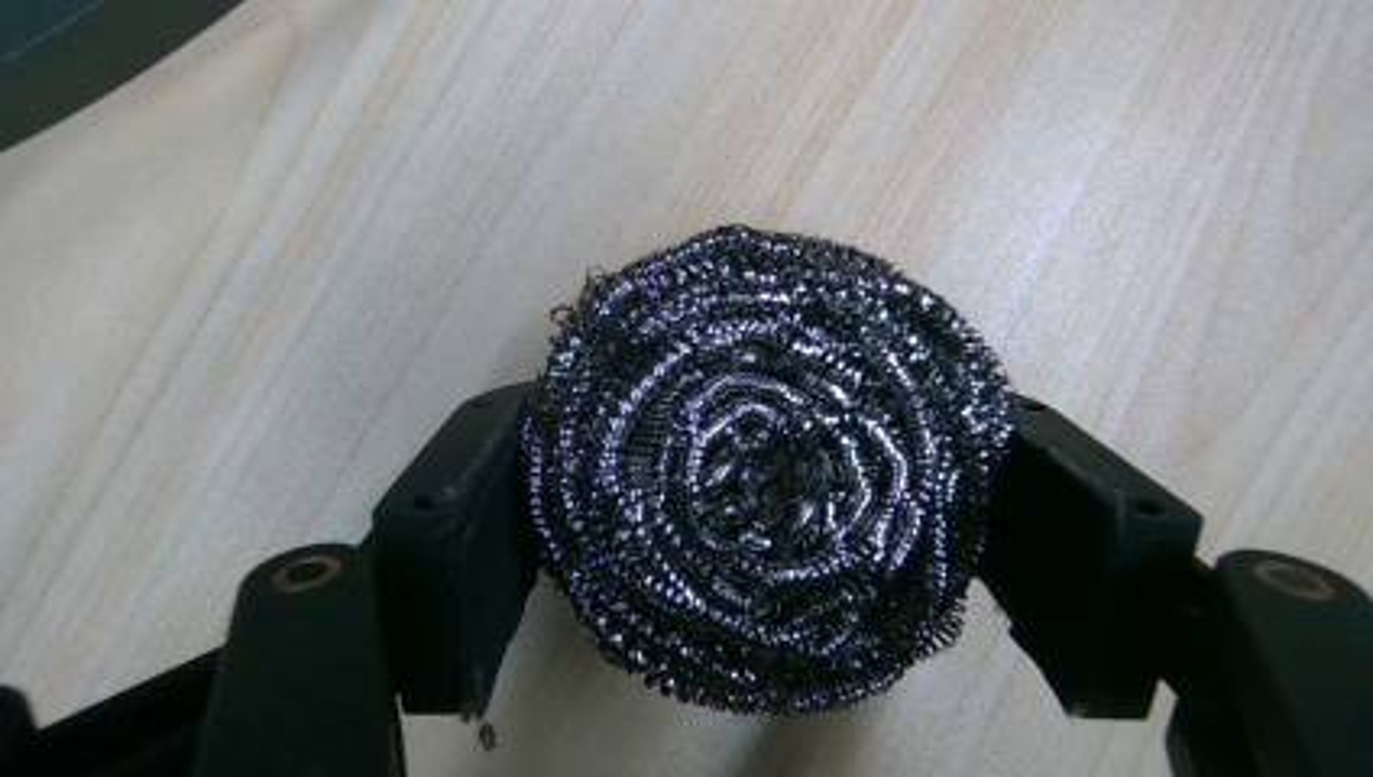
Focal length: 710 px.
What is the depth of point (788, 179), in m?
0.12
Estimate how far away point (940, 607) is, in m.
0.08
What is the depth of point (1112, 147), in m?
0.12
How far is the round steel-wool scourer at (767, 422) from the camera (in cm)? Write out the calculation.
Physical size: about 5.3 cm
Edge pixels: (698, 701), (813, 242)
Apparent size = sqrt((813 - 698)^2 + (701 - 242)^2) = 473 px
Distance from the camera = focal length * physical size / apparent size = 710 * 5.3 / 473 = 8.0 cm
